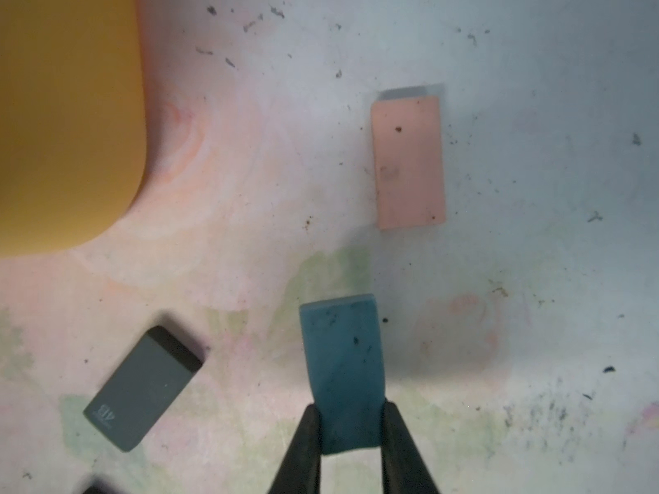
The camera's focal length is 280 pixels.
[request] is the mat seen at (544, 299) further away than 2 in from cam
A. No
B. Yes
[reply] B.
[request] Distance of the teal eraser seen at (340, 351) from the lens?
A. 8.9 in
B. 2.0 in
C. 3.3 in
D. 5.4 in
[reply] C.
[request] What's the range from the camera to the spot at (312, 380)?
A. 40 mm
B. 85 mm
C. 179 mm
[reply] B.
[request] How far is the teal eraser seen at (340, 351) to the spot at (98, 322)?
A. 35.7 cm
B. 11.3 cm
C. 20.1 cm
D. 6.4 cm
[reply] B.
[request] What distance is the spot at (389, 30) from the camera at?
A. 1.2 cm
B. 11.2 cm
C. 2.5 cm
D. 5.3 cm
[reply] B.
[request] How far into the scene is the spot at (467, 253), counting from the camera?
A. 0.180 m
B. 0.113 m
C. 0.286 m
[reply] B.
